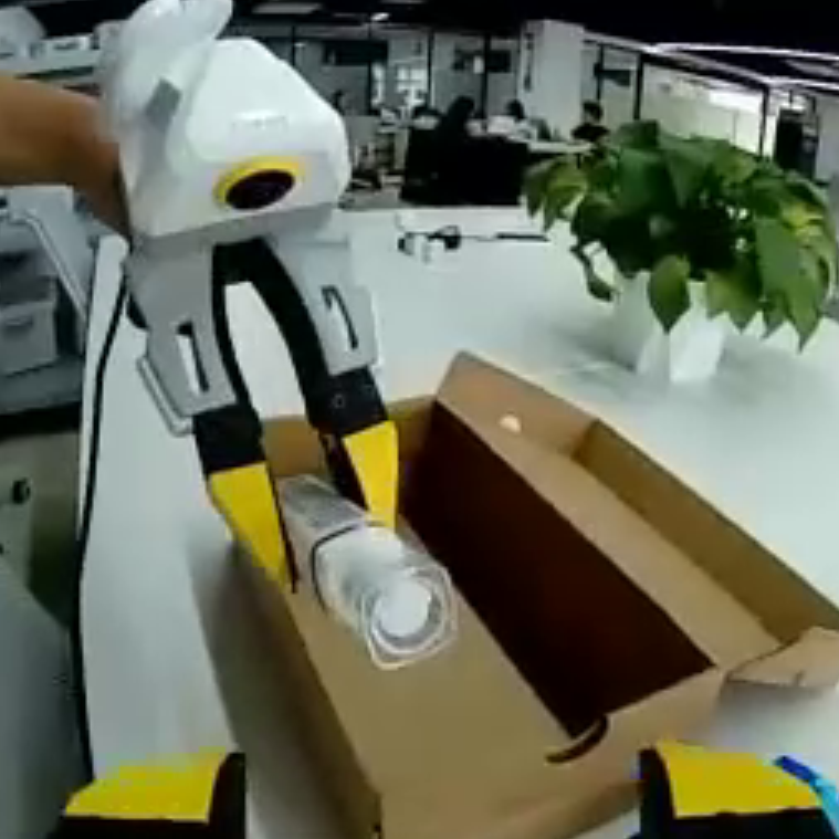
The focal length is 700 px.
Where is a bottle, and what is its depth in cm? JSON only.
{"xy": [376, 578], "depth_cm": 18.9}
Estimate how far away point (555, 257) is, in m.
1.342
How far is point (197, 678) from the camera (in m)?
0.362
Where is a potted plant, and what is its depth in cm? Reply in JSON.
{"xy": [714, 237], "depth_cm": 66.9}
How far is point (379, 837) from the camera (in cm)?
21.5
